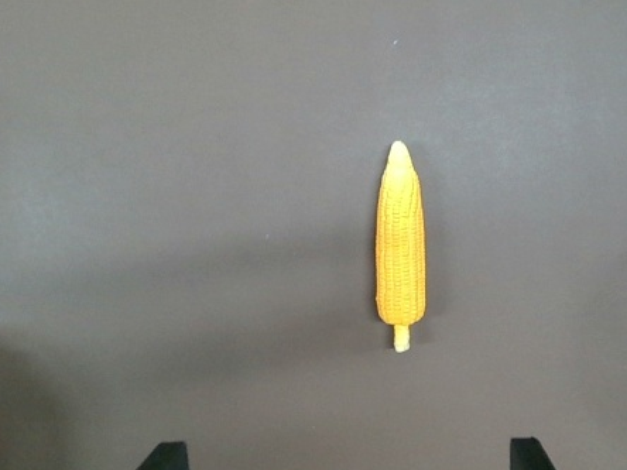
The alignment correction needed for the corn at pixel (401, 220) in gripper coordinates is 2.8 cm right and 4.3 cm up.
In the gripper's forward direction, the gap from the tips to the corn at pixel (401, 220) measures 37.1 cm.
